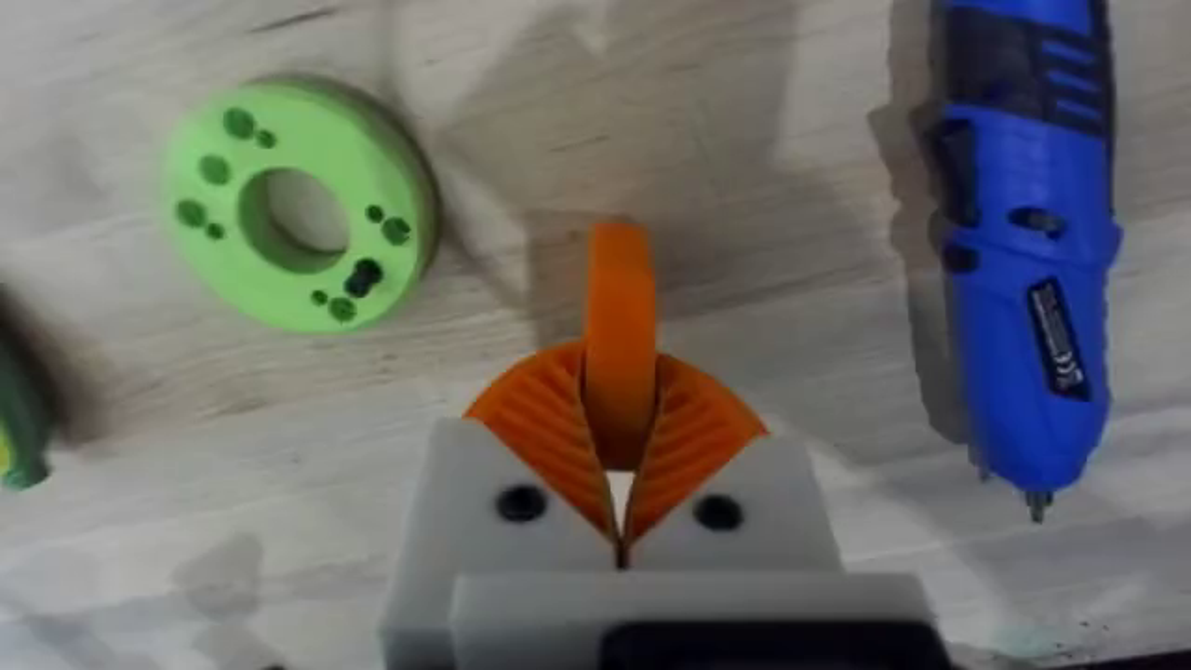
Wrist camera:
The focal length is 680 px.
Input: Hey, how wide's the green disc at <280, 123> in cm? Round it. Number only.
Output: 9
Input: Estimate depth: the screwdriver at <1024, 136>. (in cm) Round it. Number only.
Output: 20
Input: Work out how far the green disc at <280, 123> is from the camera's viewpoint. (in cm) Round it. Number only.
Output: 22
